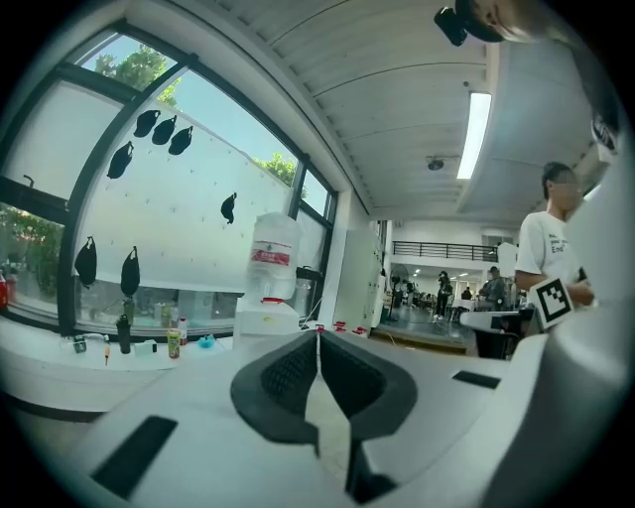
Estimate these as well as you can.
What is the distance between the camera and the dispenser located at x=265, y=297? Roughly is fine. Around 70 centimetres.
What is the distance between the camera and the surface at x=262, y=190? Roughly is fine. Around 142 centimetres.
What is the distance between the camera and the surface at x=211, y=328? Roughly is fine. Around 106 centimetres.
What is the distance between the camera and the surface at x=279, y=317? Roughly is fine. Around 67 centimetres.
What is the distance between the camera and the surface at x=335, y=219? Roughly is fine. Around 250 centimetres.
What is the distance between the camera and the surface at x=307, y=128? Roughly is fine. Around 141 centimetres.
